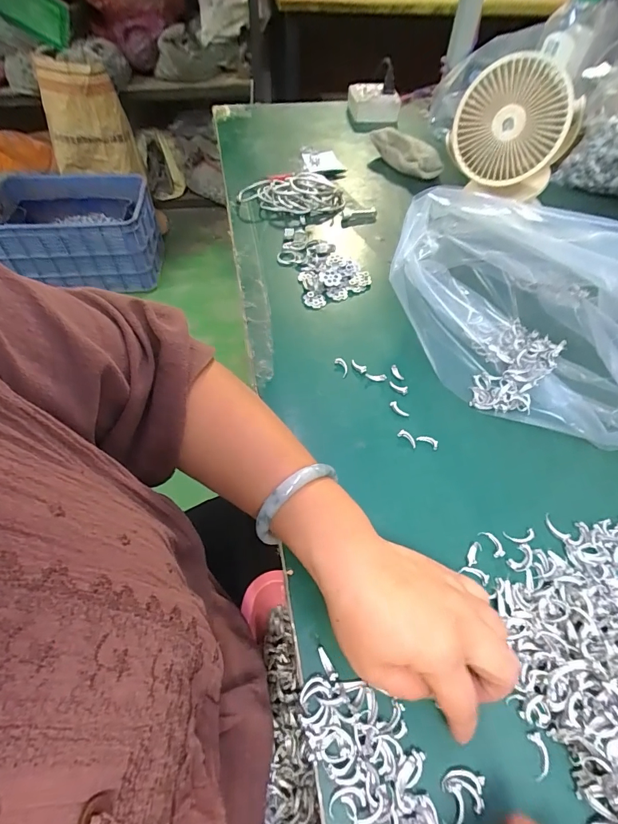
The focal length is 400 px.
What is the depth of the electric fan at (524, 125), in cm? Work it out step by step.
Edge pixels: (555, 61), (472, 190)
Physical span ≈ 20.0 cm
Span in the image = √((555 − 472)² + (190 − 61)²) = 153 px
Depth = focal length × physical span / span in the image = 400 × 20.0 / 153 = 52.3 cm
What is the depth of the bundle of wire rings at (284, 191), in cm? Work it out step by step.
Edge pixels: (237, 196), (343, 191)
Physical span ≈ 15.5 cm
Span in the image = √((343 − 237)² + (196 − 191)²) = 106 px
Depth = focal length × physical span / span in the image = 400 × 15.5 / 106 = 58.5 cm
